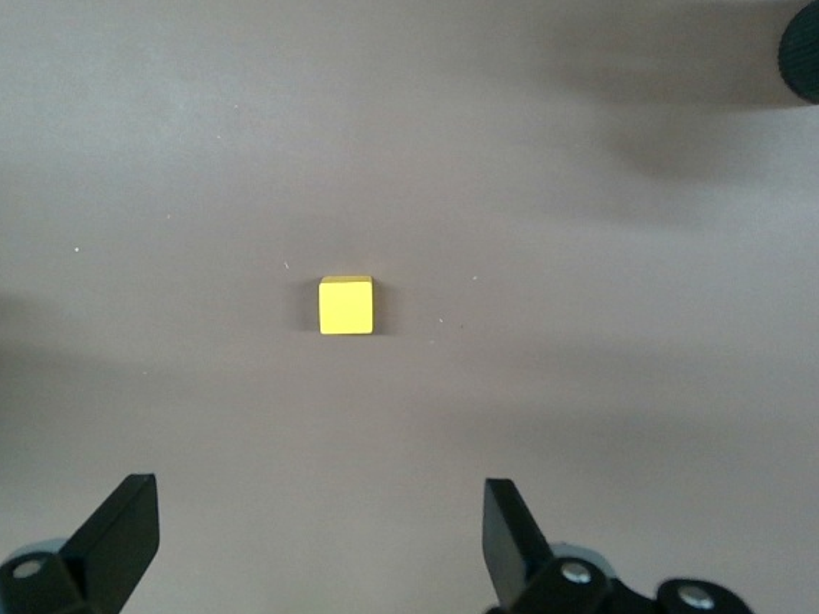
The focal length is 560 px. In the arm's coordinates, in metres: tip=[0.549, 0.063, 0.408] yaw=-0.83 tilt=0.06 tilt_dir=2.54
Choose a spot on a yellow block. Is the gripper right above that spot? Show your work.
Yellow block: at (345, 295)
Where the gripper would land: (369, 303)
Error right in the picture ≈ -0.022 m
Error up in the picture ≈ 0.008 m
Picture right, in the arm's axes = (cos(yaw), sin(yaw)) = (cos(-0.83), sin(-0.83)) = (0.675, -0.738)
Picture up, in the arm's axes = (-sin(yaw), cos(yaw)) = (0.738, 0.675)
Move = error right · picture right + error up · picture up = -0.022 · (0.675, -0.738) + 0.008 · (0.738, 0.675) = (-0.009, 0.022) m
New position = tip + move = (0.549, 0.063) + (-0.009, 0.022) = (0.540, 0.085) m
Length of the move = √((-0.009)² + 0.022²) = 0.024 m
Lined up (within 0.02 m)? 0.024 ≥ 0.02, so no
